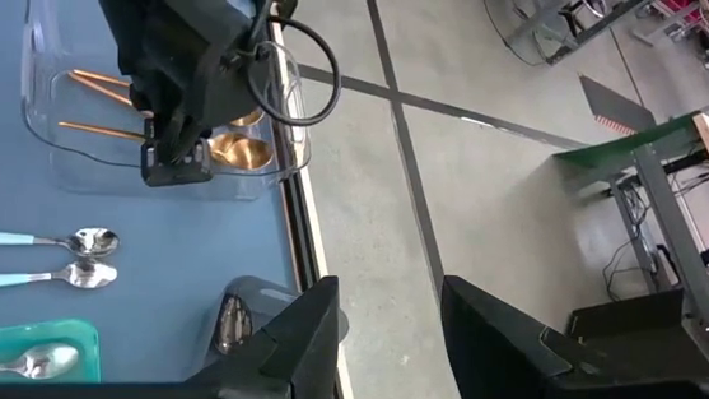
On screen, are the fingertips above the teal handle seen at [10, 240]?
no
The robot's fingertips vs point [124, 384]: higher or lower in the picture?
higher
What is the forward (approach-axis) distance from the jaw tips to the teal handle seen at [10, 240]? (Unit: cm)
approx. 24cm
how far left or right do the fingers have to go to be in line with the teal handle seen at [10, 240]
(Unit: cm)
32cm to the left
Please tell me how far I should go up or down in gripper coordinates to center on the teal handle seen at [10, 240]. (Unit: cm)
8cm down
